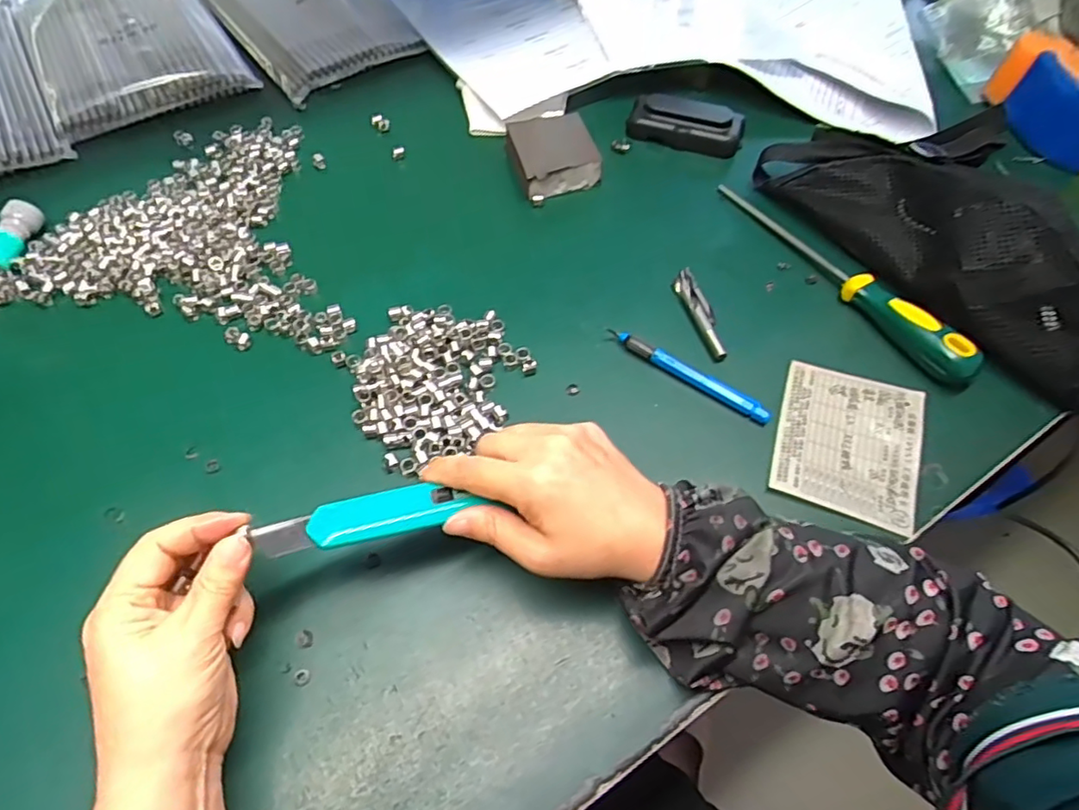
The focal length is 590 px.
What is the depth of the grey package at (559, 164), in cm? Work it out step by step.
Opposite edges: (513, 166), (593, 141)
Real span parallel to the image plane: about 7.5 cm
Apparent span = sqrt((593 - 513)^2 + (166 - 141)^2) = 84 px
Distance from the camera = focal length * real span / apparent span = 590 * 7.5 / 84 = 52.7 cm
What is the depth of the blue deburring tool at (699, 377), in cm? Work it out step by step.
Opposite edges: (609, 330), (771, 419)
Real span parallel to the image plane: about 12.9 cm
Apparent span = sqrt((771 - 609)^2 + (419 - 330)^2) = 185 px
Distance from the camera = focal length * real span / apparent span = 590 * 12.9 / 185 = 41.1 cm
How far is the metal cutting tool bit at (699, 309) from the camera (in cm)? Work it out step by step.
Opposite edges: (677, 273), (725, 357)
Real span parallel to the image plane: about 7.3 cm
Apparent span = sqrt((725 - 677)^2 + (357 - 273)^2) = 97 px
Distance from the camera = focal length * real span / apparent span = 590 * 7.3 / 97 = 44.4 cm
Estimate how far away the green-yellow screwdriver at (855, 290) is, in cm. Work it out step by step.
Opposite edges: (716, 188), (982, 365)
Real span parallel to the image plane: about 24.4 cm
Apparent span = sqrt((982 - 716)^2 + (365 - 188)^2) = 320 px
Distance from the camera = focal length * real span / apparent span = 590 * 24.4 / 320 = 45.0 cm
